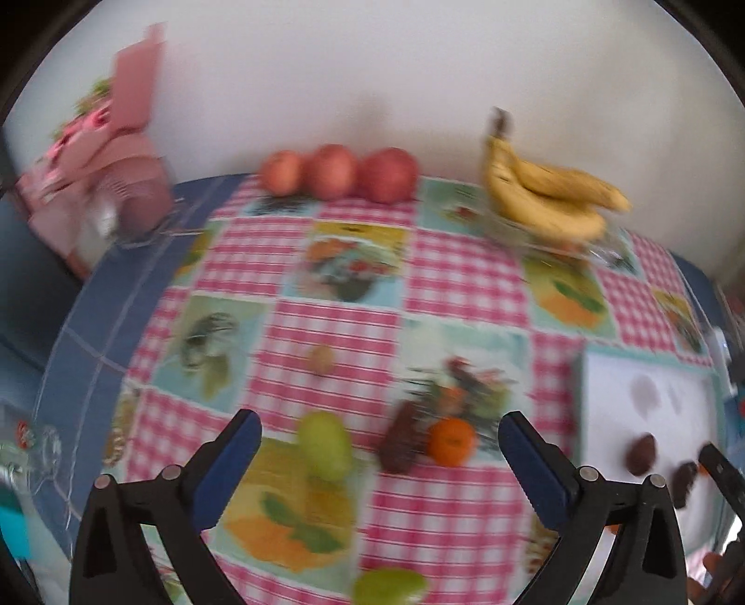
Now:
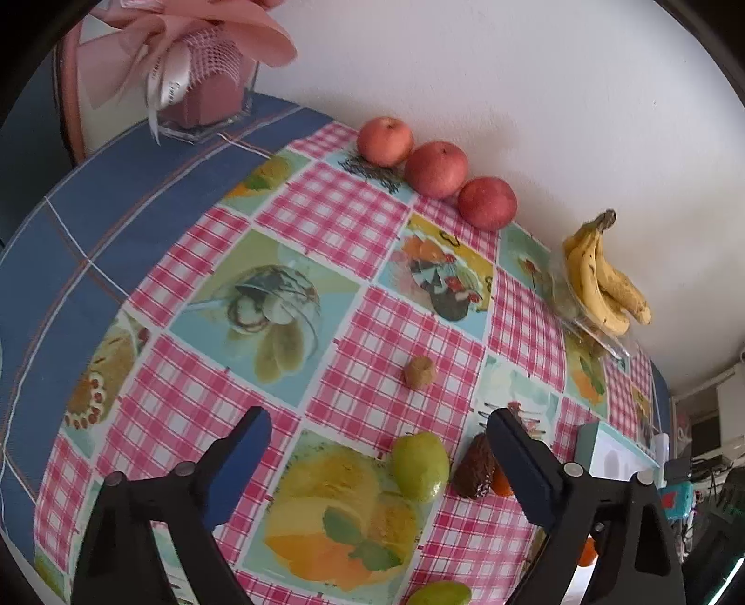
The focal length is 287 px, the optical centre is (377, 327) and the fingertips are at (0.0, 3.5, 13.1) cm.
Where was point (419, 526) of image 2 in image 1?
[353, 508]
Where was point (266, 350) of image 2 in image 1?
[208, 377]
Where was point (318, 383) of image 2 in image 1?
[243, 392]
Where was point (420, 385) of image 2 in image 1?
[330, 370]
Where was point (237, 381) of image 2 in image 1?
[193, 405]
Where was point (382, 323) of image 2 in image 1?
[290, 328]
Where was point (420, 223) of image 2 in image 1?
[321, 227]
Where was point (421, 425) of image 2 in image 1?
[337, 406]
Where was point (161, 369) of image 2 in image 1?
[150, 412]
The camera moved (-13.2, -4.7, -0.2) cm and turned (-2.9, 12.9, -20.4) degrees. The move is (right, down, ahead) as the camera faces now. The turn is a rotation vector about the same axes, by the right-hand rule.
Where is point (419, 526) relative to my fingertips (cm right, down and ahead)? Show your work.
Same point in image 1: (353, 508)
Lens distortion: too large to triangulate
Depth ≈ 17.6 cm
Right of the camera ≈ 3.2 cm
Down from the camera ≈ 15.0 cm
From the fingertips = (right, down, depth) - fingertips = (3.2, 15.0, 17.6) - (0.0, 3.5, 13.1) = (3.2, 11.5, 4.5) cm
Between the fingers? no
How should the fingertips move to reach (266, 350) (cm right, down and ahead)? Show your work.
Same point in image 1: (208, 377)
Lens distortion: too large to triangulate
Depth ≈ 19.4 cm
Right of the camera ≈ -7.9 cm
Down from the camera ≈ 1.6 cm
From the fingertips = (right, down, depth) - fingertips = (-7.9, 1.6, 19.4) - (0.0, 3.5, 13.1) = (-7.9, -1.9, 6.3) cm
Between the fingers? no
